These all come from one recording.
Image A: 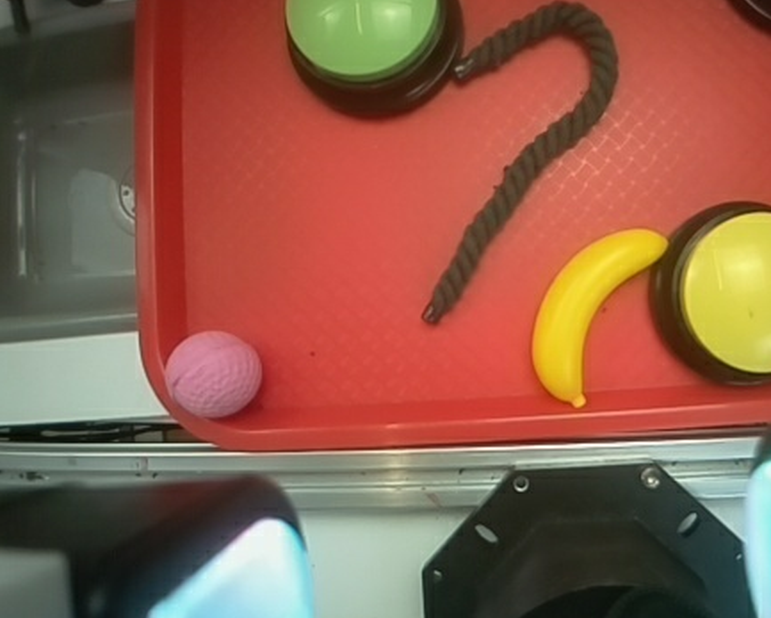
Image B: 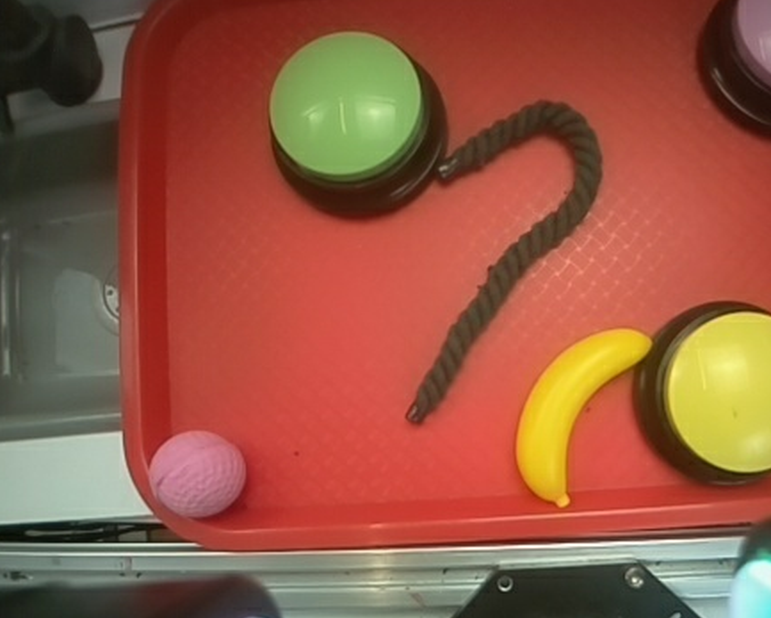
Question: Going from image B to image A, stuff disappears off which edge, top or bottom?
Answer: top

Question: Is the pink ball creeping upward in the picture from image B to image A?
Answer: yes

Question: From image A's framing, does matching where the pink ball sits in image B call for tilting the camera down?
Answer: no

